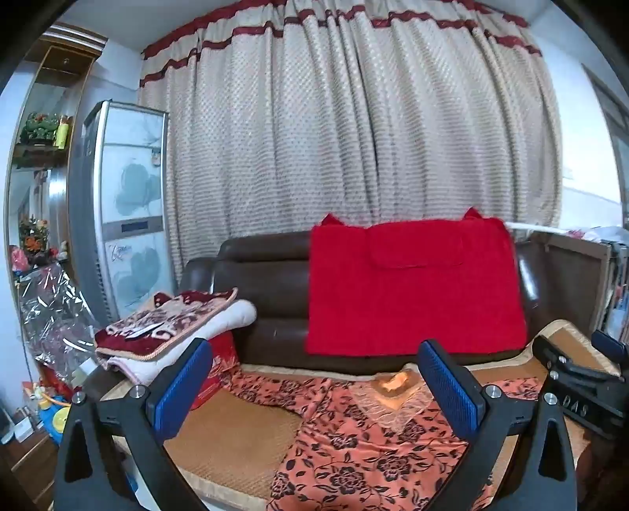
Could you work out the distance between the spot at (181, 106) and the spot at (371, 315) (mm)? Just the number. 1640
How much further away from here is the spot at (352, 222) than the spot at (315, 291) (mm)? Just the number. 240
How far back is the spot at (181, 106) relative to the spot at (492, 161), as seen by the camera (mm)? Just the number. 223
